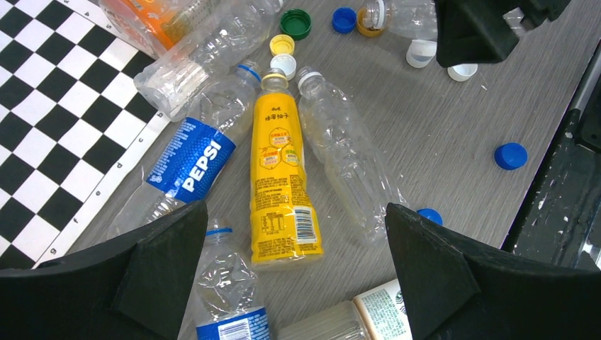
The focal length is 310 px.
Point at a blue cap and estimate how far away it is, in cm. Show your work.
Position in the image: (509, 154)
Endpoints: (496, 162), (525, 150)
Size in the image = sqrt((525 - 496)**2 + (162 - 150)**2) = 31 px
Actual size ~ 3.4 cm
Depth = focal length * actual size / size in the image = 310 * 3.4 / 31 = 34.0 cm
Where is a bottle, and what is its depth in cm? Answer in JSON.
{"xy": [366, 188], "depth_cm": 28.4}
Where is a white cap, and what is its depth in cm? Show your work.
Position in the image: (282, 61)
Endpoints: (274, 56), (295, 72)
Size in the image = sqrt((295 - 274)**2 + (72 - 56)**2) = 26 px
Actual size ~ 3.3 cm
Depth = focal length * actual size / size in the image = 310 * 3.3 / 26 = 39.3 cm
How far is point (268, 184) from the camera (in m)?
0.275
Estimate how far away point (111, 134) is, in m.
0.356
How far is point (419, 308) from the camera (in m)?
0.108
